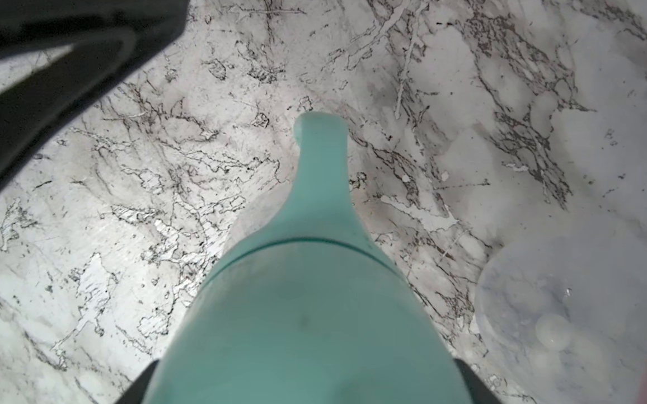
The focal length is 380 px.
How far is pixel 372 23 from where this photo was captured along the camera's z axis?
216mm

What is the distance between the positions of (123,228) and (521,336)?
0.248 metres

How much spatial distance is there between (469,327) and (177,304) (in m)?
0.178

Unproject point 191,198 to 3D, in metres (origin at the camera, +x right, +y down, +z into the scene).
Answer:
(-0.079, -0.003, 0.220)

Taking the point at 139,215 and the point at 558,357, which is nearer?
the point at 139,215

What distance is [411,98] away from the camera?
0.729ft

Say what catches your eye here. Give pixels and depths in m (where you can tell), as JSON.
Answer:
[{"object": "marble table", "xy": [510, 19], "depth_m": 0.221}, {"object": "mint cap", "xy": [309, 304]}]

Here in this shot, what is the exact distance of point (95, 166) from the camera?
0.705ft

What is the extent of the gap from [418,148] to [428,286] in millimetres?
79

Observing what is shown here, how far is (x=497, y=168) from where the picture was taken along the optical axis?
230mm

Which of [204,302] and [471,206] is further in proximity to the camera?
[471,206]

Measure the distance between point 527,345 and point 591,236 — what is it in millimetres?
73

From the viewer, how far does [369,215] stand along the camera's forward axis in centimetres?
22.9

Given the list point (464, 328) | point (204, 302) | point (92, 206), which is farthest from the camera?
point (464, 328)

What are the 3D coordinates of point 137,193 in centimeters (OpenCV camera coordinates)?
(-11.0, -0.5, 21.8)

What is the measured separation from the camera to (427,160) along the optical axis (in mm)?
227

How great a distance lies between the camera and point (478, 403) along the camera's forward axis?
8.8 centimetres

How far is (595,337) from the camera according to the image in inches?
9.67
